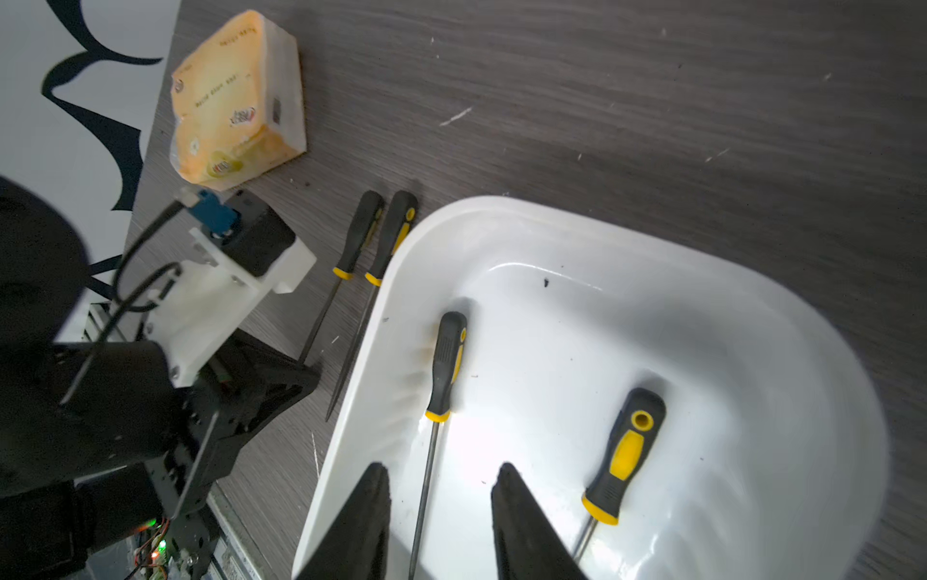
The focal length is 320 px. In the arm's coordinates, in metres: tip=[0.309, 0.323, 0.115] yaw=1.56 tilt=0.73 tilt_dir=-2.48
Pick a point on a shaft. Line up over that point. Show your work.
Shaft: pixel (426, 484)
Going straight down, the gripper lands at: (534, 404)
Error right in the image ≈ -0.066 m
Error up in the image ≈ -0.053 m
Image right, in the arm's axes = (cos(yaw), sin(yaw)) = (cos(1.56), sin(1.56)) = (0.011, 1.000)
Image up, in the arm's axes = (-sin(yaw), cos(yaw)) = (-1.000, 0.011)
Move = error right × image right + error up × image up = -0.066 × (0.011, 1.000) + (-0.053) × (-1.000, 0.011) = (0.052, -0.067) m
Target = tip + move = (0.309, 0.323) + (0.052, -0.067) = (0.361, 0.256) m
Distance to move = √(0.052² + (-0.067)²) = 0.085 m
Lined up already (within 0.02 m)? 0.085 ≥ 0.02, so no
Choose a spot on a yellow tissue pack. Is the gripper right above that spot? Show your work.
Yellow tissue pack: pixel (236, 91)
Going straight down, the gripper lands at: (534, 404)
Error right in the image ≈ -0.216 m
Error up in the image ≈ 0.209 m
Image right, in the arm's axes = (cos(yaw), sin(yaw)) = (cos(1.56), sin(1.56)) = (0.011, 1.000)
Image up, in the arm's axes = (-sin(yaw), cos(yaw)) = (-1.000, 0.011)
Move = error right × image right + error up × image up = -0.216 × (0.011, 1.000) + 0.209 × (-1.000, 0.011) = (-0.211, -0.214) m
Target = tip + move = (0.309, 0.323) + (-0.211, -0.214) = (0.098, 0.109) m
Distance to move = √((-0.211)² + (-0.214)²) = 0.301 m
Lined up (within 0.02 m)? 0.301 ≥ 0.02, so no
